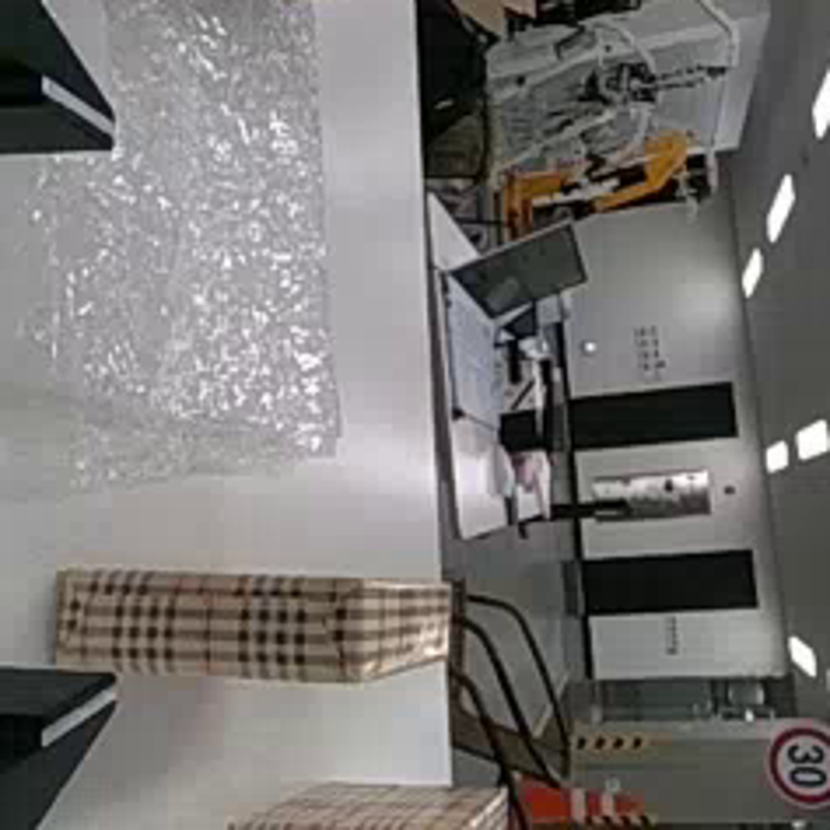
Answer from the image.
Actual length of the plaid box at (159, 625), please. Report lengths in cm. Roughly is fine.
13 centimetres.
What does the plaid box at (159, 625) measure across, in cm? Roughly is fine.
3 centimetres.
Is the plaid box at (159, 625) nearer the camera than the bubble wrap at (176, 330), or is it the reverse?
The plaid box.
